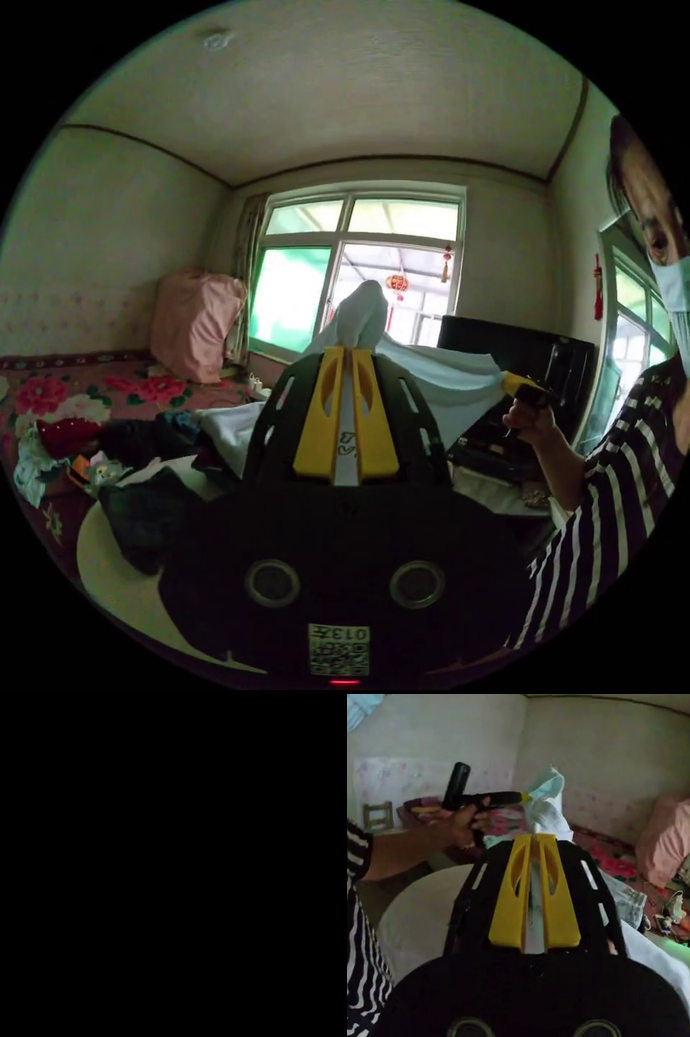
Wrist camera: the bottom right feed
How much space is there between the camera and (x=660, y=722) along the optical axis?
3.861ft

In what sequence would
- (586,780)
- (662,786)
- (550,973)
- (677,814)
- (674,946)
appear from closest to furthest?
(550,973) < (674,946) < (677,814) < (662,786) < (586,780)

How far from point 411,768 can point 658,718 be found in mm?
2998

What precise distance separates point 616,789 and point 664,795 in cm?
62.3

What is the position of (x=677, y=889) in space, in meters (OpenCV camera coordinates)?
(1.417, 0.277, 1.201)

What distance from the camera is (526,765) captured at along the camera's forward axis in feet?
8.23

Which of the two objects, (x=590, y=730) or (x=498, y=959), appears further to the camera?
(x=590, y=730)

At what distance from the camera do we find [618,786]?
6.054 feet

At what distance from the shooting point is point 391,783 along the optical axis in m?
1.54

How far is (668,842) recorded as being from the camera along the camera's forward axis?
1.18 m

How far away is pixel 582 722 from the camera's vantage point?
1.74m

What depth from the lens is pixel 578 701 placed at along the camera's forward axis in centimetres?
162.4

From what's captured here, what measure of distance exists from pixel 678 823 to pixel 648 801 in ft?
2.64

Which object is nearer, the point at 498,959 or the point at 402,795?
the point at 498,959

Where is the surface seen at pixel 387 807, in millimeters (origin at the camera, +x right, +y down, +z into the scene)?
(-1471, -577, 1603)

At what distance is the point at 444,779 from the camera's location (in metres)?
1.99

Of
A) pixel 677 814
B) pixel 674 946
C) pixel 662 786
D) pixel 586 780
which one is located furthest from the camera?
pixel 586 780

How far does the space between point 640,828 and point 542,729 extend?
2013mm

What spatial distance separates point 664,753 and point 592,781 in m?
1.01

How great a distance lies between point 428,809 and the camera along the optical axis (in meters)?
1.83

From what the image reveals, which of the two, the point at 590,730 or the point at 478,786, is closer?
the point at 590,730

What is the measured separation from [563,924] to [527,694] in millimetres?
3159

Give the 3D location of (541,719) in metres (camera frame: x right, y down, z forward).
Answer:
(0.309, -2.161, 2.048)
